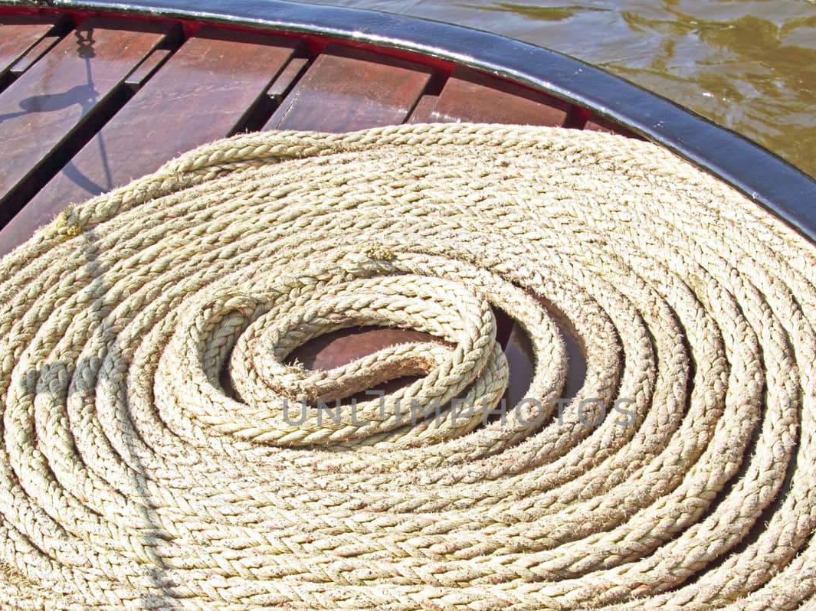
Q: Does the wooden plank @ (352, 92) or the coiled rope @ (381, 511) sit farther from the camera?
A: the wooden plank
